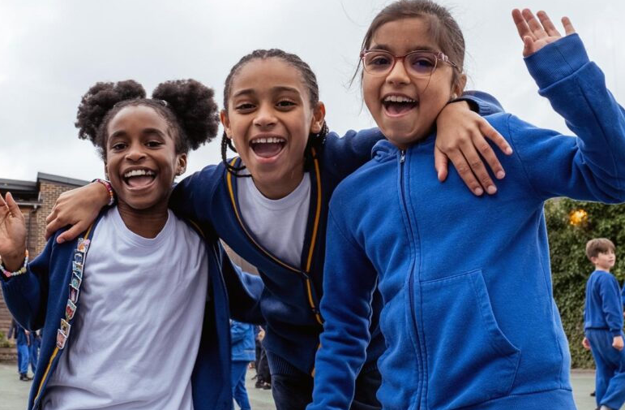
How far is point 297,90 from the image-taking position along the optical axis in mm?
2817

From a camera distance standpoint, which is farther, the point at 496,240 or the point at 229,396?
the point at 229,396

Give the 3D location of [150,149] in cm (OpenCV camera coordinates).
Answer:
(-63, -21, 303)

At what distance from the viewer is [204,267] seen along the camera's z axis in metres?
3.12

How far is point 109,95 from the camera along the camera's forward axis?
340cm

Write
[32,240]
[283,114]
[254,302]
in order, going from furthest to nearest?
[32,240], [254,302], [283,114]

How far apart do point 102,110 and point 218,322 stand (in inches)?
42.7

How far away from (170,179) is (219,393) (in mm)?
853

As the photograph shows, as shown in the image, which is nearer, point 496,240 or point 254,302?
point 496,240

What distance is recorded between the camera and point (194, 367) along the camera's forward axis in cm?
307

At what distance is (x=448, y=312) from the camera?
6.44 feet

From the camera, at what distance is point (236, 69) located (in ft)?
9.49

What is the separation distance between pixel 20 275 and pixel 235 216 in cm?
82

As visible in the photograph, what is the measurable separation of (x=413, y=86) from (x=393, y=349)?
0.73m

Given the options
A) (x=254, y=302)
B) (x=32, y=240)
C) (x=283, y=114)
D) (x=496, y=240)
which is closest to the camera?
(x=496, y=240)

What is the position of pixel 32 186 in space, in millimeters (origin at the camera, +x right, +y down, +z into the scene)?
(-10064, -671, 28118)

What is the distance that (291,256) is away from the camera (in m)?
2.93

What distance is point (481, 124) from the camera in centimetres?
207

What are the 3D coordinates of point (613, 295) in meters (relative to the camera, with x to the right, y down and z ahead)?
(3.28, 0.99, 8.54)

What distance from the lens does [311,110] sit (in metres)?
2.91

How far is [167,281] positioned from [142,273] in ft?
0.34

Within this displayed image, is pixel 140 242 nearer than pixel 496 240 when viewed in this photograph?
No

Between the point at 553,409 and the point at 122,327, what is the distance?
5.41ft
